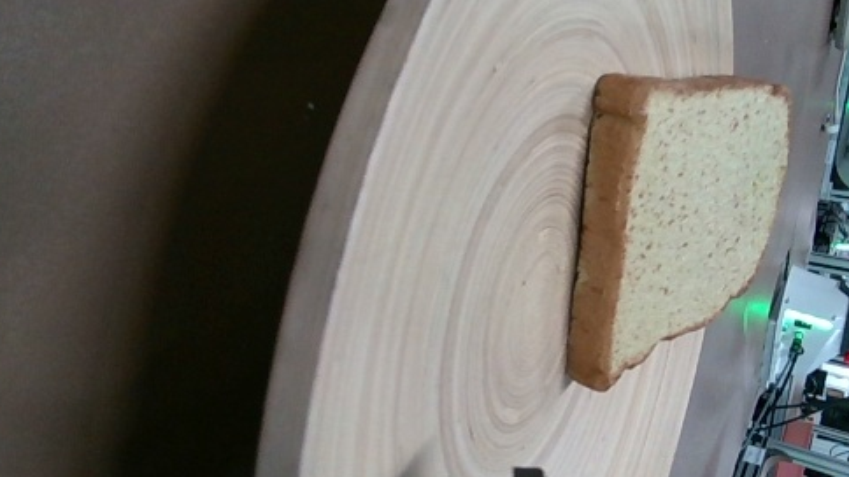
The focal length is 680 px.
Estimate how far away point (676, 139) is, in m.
0.237
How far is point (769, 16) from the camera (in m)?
0.604
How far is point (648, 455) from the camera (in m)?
0.322
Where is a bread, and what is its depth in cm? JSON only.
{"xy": [686, 155], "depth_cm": 24.6}
